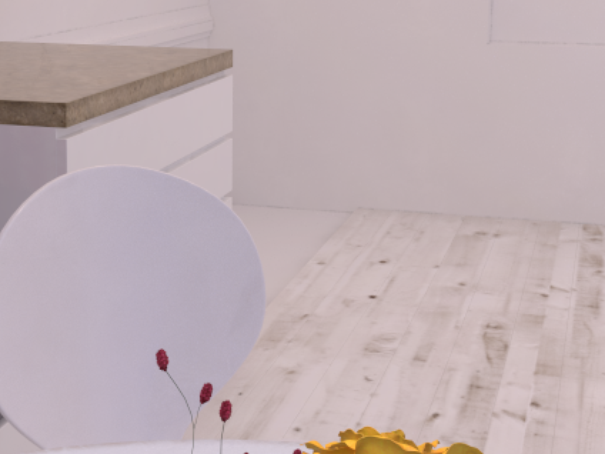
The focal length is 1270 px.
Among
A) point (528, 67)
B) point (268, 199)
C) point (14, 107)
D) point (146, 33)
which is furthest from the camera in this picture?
point (268, 199)

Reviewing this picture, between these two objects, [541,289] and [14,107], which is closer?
[14,107]

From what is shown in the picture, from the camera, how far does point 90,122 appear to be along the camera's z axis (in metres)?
2.39

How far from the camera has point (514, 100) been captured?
5.02 metres

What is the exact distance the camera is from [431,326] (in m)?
3.77

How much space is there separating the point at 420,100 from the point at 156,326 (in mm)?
3505

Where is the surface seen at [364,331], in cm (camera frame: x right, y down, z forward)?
(18, 30, 370)

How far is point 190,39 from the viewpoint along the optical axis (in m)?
5.00

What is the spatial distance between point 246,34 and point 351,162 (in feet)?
2.25

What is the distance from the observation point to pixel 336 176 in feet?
17.3

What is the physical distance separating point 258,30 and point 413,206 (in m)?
0.96

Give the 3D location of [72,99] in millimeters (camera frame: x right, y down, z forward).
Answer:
(-418, -231, 2270)

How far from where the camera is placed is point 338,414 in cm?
309

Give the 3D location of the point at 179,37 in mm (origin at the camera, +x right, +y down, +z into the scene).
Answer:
(-476, -728, 4824)

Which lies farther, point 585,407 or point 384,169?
point 384,169

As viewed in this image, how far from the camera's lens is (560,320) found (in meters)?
3.85

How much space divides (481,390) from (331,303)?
0.81 m

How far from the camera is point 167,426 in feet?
5.72

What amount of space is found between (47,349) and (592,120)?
370cm

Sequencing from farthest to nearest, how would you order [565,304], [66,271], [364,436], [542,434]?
[565,304] > [542,434] > [66,271] > [364,436]

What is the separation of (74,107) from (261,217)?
2923 mm

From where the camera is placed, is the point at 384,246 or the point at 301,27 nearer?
the point at 384,246

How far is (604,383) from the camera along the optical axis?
3338 millimetres
